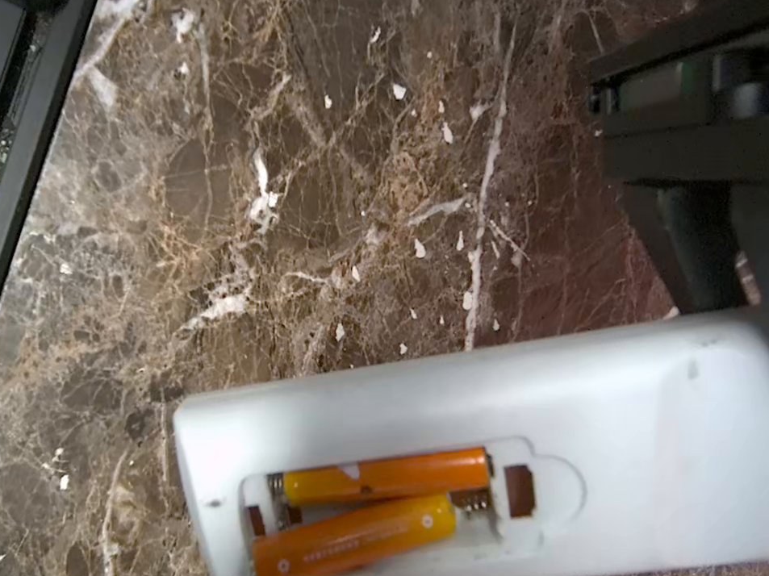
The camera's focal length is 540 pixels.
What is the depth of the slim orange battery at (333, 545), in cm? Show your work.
True size ≈ 4.3 cm
Edge pixels: (253, 569), (454, 510)
Apparent size = √((454 - 253)² + (569 - 510)²) = 209 px
Depth = focal length · true size / apparent size = 540 · 4.3 / 209 = 11.1 cm
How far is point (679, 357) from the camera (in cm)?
10.2
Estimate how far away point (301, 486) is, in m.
0.116
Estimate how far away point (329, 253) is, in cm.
24.8
